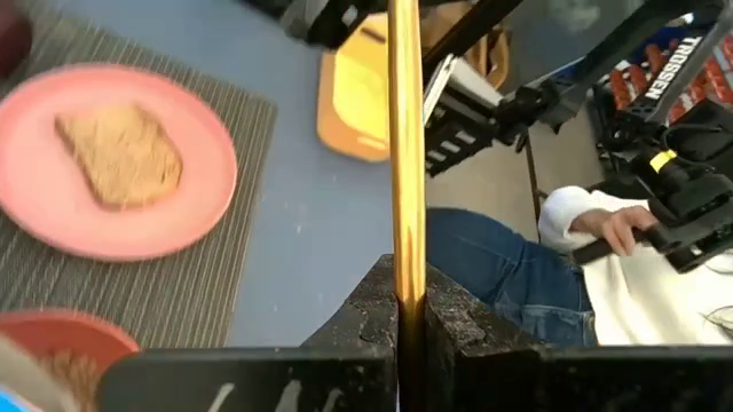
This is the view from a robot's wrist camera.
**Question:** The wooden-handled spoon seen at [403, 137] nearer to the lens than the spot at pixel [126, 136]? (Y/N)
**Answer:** Y

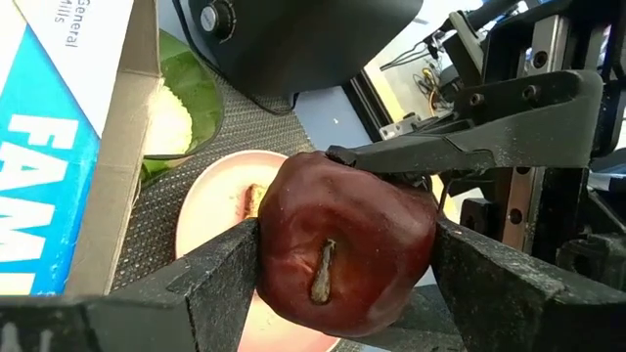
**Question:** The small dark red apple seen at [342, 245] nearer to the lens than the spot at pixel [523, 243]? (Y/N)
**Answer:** Y

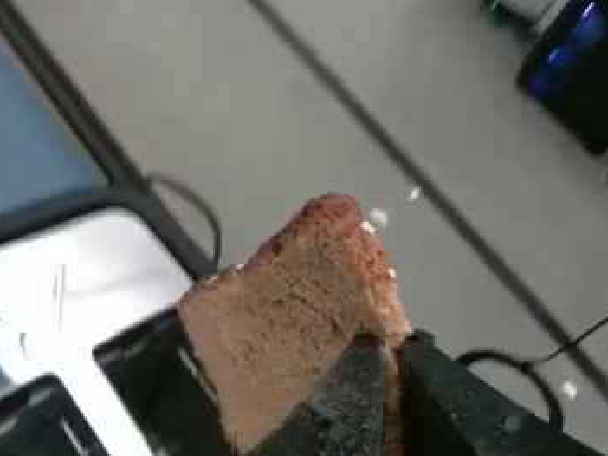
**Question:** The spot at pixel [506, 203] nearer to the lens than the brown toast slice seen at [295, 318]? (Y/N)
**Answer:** N

